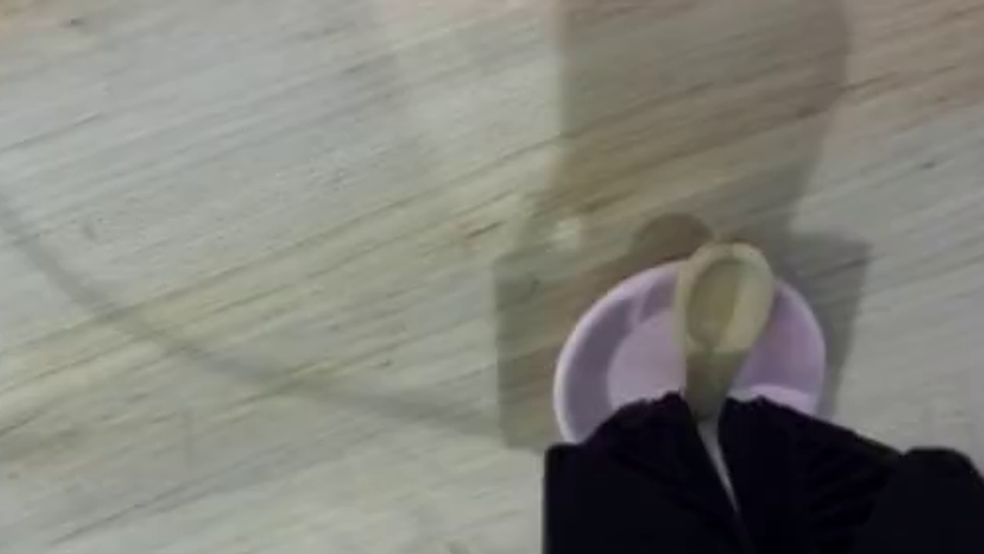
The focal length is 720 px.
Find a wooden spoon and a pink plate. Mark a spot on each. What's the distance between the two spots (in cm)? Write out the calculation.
Wooden spoon: pixel (722, 314), depth ≈ 19.2 cm
Pink plate: pixel (608, 355), depth ≈ 20.9 cm
Difference in the image plane ≈ 3.1 cm
Depth difference = 20.9 - 19.2 = 1.7 cm
Total distance = √(difference in the image plane² + depth difference²) = √(3.1² + 1.7²) = 3.5 cm
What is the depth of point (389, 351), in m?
0.208
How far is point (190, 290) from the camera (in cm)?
19.5
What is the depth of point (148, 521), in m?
0.231
